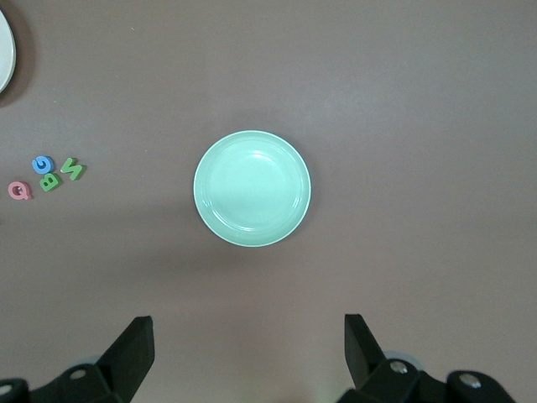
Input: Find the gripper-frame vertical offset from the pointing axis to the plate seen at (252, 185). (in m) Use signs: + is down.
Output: -0.043
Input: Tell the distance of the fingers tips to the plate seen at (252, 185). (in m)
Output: 0.417
